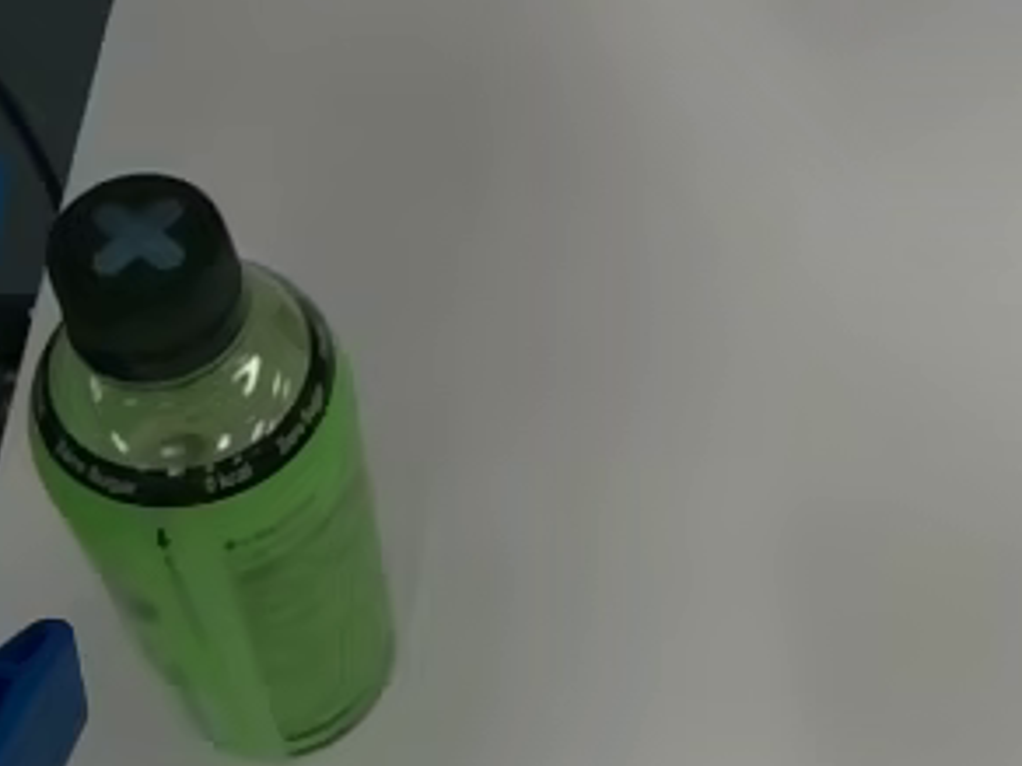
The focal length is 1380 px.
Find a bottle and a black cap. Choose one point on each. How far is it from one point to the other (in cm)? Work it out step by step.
Bottle: at (201, 435), depth ≈ 24.7 cm
Black cap: at (124, 274), depth ≈ 22.3 cm
Gap across the image ≈ 3.0 cm
Depth gap = 24.7 - 22.3 = 2.4 cm
Distance = √(gap across the image² + depth gap²) = √(3.0² + 2.4²) = 3.8 cm
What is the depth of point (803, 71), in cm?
54.3
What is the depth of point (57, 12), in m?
1.565
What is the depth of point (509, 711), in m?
0.388
